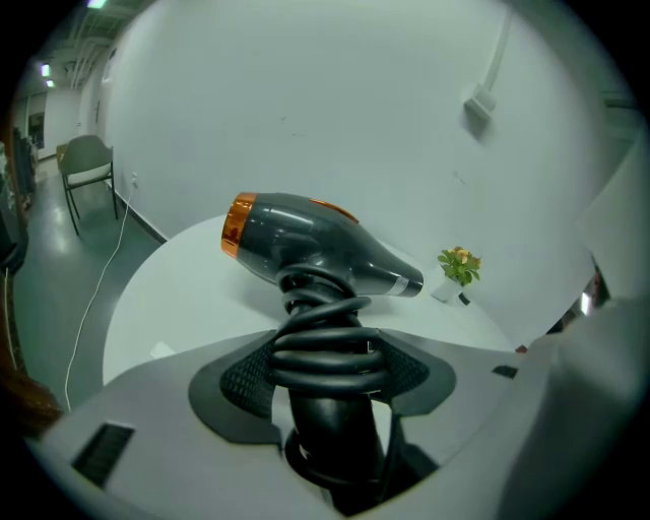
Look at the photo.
(1) Depth to the point at (216, 306), please. Use centimeters. Digits only.
Solution: 12.3
(2) distance camera the point at (303, 139)
Use centimeters. Digits only.
Solution: 40.0
(3) Please compute the straight-line distance between the point at (216, 306) and the point at (290, 133). Use centimeters. Digits only.
Solution: 51.3
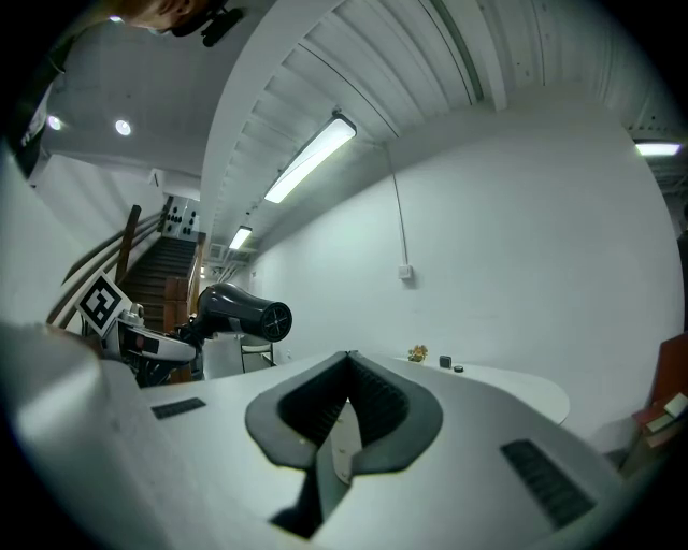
(4) Depth to the point at (392, 213), please. Use centimeters. Digits only.
Solution: 116.3
(5) distance camera the point at (413, 331)
Use centimeters. Digits only.
Solution: 96.5
(6) Please compute the straight-line distance between the point at (391, 207) and the point at (413, 331). Use centimeters. Digits only.
Solution: 90.5
